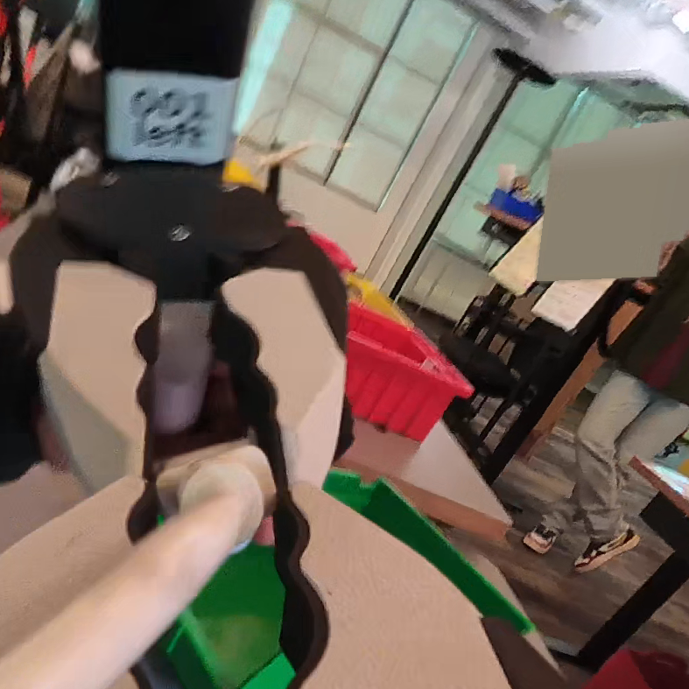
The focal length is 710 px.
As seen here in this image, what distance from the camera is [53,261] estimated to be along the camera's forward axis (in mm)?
199

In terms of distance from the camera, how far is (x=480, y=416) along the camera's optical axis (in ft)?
15.569

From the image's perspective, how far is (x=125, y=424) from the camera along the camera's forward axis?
0.149 metres

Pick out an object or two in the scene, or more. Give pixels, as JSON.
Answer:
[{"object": "green bin", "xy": [236, 657]}]

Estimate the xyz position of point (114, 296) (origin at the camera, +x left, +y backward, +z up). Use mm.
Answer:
(62, -191, 12)

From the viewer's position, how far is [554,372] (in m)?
3.654

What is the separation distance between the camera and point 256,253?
22.3 centimetres

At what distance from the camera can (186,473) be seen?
13.1cm

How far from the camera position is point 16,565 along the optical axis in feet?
0.299

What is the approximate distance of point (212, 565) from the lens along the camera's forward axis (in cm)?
9.5
